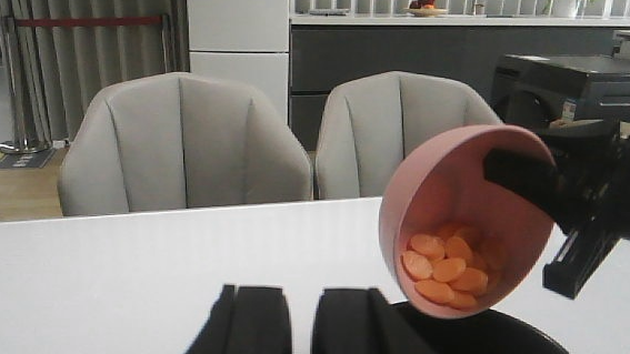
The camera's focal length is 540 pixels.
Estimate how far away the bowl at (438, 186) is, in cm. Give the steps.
Actual span ≈ 12.7 cm
Edges: (464, 317), (467, 126)
Apparent span = √((467 - 464)² + (317 - 126)²) = 191 px
Distance = focal length × actual span / apparent span = 540 × 12.7 / 191 = 35.9 cm
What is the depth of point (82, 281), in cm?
66.3
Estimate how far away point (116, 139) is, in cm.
106.0
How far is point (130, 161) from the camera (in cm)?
107.6
